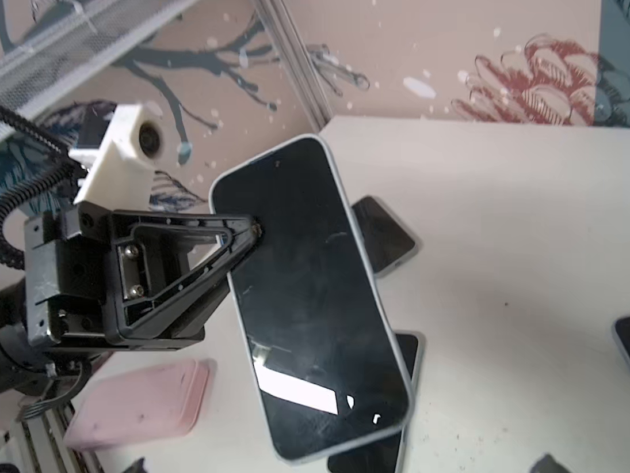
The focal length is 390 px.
The phone near column 329, row 366: how wide?
approx. 7.3 cm
Report the longest visible dimension of the phone near column 329, row 366.
approx. 14.8 cm
What distance separates the pink case near column 141, row 404 from the phone near column 329, row 366?
approx. 42.7 cm
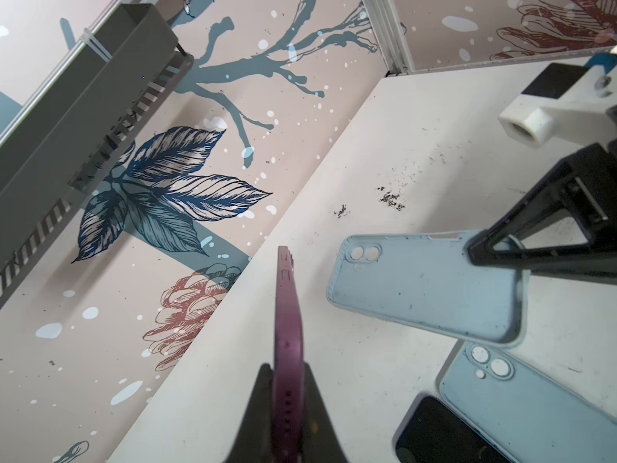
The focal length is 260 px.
The grey phone case near column 420, row 286: how wide?
approx. 7.5 cm
What distance separates the grey phone case near column 420, row 286 from the pale blue phone case near column 540, row 425?
approx. 16.8 cm
